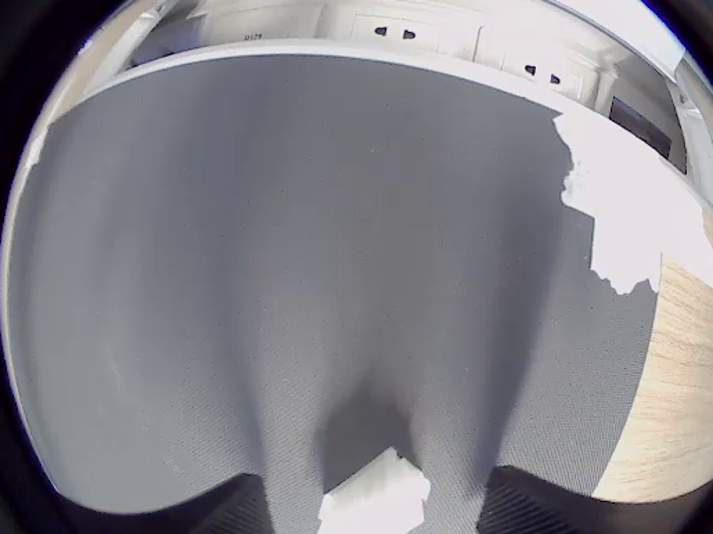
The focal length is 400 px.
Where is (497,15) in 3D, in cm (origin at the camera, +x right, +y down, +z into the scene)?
(7.7, -15.2, 15.8)

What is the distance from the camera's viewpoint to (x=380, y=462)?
0.08 meters

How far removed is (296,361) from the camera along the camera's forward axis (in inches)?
3.38

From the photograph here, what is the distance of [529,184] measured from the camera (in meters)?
0.08

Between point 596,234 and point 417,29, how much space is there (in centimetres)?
16.7

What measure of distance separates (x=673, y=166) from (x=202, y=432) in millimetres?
171

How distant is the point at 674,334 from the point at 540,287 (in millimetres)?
59

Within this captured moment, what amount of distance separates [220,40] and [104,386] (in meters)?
0.23

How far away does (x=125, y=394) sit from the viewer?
8.9 centimetres

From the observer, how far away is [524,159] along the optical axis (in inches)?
3.34

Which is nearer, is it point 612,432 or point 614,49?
point 612,432

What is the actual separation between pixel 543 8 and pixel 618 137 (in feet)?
0.37

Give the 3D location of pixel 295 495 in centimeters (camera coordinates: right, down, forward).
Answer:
(-1.7, 5.9, 8.3)

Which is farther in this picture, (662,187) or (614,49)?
(614,49)

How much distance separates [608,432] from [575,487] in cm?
2.0

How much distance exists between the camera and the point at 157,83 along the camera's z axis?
9.7cm

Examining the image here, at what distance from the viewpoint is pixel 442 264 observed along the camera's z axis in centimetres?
8.5

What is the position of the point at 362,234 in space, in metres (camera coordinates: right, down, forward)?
(0.001, -0.007, 0.087)

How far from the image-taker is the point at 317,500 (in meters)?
0.08

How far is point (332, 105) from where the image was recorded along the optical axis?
0.09 m

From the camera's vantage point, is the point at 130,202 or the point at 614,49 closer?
the point at 130,202
